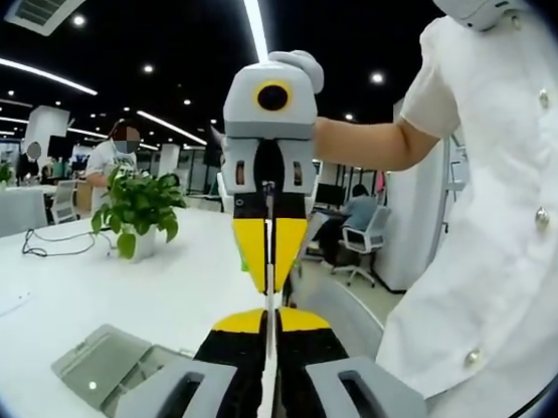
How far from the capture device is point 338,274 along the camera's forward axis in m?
2.700

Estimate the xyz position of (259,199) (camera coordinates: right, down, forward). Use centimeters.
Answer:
(-1.3, -0.7, 14.3)

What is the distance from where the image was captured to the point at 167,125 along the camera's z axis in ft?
14.862

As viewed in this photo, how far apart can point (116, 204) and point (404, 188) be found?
277.3 cm

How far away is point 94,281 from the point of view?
0.379 metres

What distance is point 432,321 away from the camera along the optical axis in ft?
0.400

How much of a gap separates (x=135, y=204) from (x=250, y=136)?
57.7 centimetres

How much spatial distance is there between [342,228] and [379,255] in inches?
27.42

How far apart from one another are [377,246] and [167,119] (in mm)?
5262

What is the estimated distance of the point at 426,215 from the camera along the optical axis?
1.957 m

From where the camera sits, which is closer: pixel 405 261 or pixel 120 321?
pixel 120 321

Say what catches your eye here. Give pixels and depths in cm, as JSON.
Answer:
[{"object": "divider", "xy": [268, 262], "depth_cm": 12.4}]

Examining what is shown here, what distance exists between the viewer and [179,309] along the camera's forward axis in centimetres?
40.4

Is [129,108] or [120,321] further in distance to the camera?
[129,108]

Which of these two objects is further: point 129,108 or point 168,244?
point 129,108

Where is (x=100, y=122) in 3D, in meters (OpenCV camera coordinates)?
(-4.760, -2.408, 3.810)

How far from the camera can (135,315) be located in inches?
13.09

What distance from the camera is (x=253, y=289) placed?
579 mm
